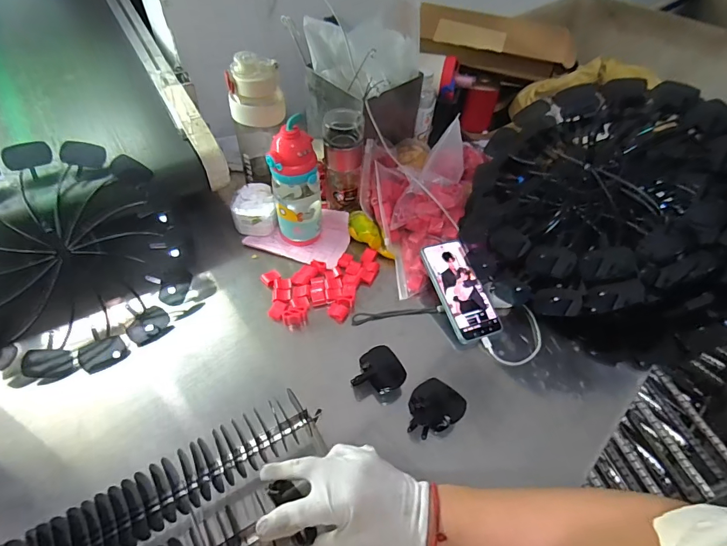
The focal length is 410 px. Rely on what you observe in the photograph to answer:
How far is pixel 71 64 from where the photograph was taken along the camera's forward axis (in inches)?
28.13

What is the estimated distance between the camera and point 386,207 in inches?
27.06

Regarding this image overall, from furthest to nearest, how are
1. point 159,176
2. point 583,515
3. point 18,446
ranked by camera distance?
point 159,176, point 18,446, point 583,515

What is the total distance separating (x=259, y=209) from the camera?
715 millimetres

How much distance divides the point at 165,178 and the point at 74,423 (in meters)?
0.367

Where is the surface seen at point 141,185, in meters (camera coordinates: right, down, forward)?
(-0.341, -0.134, 0.630)

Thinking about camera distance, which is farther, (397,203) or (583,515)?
(397,203)

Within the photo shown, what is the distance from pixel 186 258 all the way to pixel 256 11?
1.668 feet

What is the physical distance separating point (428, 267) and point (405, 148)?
0.815ft

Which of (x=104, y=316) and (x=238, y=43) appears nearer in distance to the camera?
(x=104, y=316)

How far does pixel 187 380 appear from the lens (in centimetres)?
56.4

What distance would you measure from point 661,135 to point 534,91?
27.5 cm

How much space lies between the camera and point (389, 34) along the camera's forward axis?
69.7cm

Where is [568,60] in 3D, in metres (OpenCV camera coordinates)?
(0.406, -0.421, 0.815)

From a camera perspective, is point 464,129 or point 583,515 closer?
point 583,515

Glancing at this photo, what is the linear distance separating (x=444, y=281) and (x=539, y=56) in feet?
1.765

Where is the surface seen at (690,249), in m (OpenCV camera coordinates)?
(0.406, -0.029, 0.511)

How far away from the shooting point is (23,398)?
54.4 cm

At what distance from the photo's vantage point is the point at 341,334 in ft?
2.065

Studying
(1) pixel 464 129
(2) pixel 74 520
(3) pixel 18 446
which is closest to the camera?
(2) pixel 74 520

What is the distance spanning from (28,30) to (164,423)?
743 millimetres

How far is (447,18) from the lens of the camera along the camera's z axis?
846 millimetres

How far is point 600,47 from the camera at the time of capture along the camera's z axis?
155.3cm
